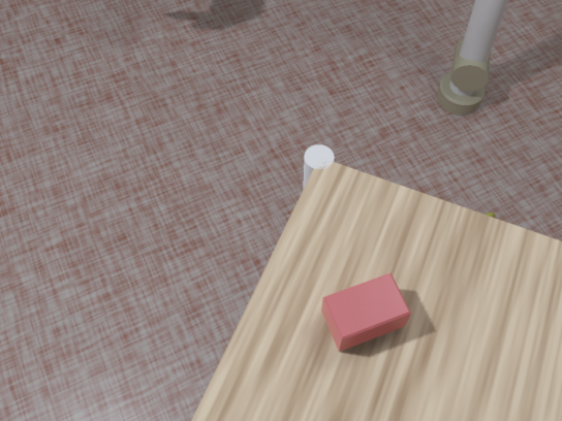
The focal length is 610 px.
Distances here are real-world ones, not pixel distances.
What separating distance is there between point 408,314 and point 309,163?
0.090 metres

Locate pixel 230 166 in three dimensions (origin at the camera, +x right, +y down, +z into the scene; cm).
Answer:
(-8.3, -7.3, 102.2)

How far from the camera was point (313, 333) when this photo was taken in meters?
0.245

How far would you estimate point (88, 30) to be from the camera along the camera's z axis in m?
1.180

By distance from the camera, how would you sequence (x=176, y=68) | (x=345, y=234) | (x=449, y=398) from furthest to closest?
(x=176, y=68) → (x=345, y=234) → (x=449, y=398)

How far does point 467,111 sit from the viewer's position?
3.476 feet

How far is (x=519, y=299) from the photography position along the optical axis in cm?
25.1

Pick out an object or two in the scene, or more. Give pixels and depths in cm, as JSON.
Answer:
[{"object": "block", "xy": [365, 312], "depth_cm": 23.2}]

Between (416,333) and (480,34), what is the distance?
0.795 metres

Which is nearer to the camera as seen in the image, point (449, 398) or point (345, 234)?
point (449, 398)

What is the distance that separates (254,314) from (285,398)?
3.6 cm

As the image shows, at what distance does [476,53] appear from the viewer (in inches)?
37.72

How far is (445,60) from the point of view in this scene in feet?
3.730

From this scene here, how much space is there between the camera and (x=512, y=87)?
1.103m

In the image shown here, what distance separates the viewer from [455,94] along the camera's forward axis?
105.0 cm

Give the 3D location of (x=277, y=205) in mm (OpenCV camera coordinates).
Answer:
(-5, -7, 983)

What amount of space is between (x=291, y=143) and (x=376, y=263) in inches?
31.34
